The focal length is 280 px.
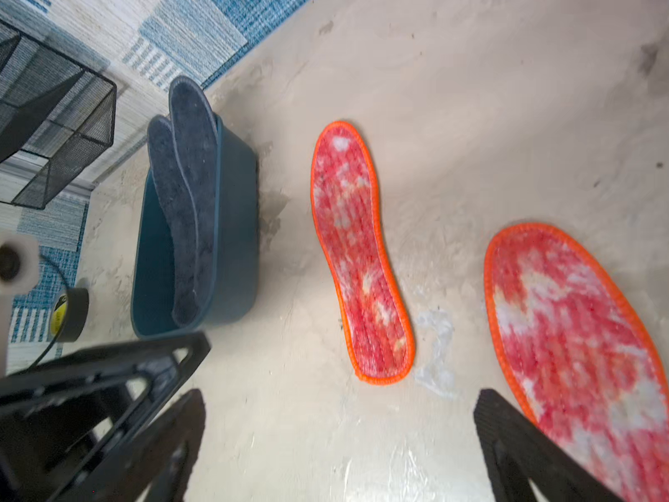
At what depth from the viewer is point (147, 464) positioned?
6.9 cm

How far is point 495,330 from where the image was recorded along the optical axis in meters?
0.188

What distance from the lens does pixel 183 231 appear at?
0.374m

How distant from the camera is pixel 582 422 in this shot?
15.8 cm

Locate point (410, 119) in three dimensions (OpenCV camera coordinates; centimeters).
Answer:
(7.3, -11.7, 26.7)

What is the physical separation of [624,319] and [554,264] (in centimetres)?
4.3

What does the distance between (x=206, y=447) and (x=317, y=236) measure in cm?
25.8

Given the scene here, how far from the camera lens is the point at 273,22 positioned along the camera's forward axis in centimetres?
45.2

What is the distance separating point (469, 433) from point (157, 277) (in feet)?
1.251

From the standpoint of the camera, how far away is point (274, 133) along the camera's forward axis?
1.218 feet

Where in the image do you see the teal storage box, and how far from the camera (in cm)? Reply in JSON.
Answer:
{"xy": [236, 226], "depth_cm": 31.3}

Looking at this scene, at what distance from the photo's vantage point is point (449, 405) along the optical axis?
202 mm

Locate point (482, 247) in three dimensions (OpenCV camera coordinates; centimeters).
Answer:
(11.2, -0.3, 21.1)

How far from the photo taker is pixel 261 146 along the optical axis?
38.1cm

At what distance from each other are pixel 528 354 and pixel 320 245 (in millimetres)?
194

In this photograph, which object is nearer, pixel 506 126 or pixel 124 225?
pixel 506 126

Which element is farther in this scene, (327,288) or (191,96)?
(191,96)

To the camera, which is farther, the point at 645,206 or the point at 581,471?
the point at 645,206
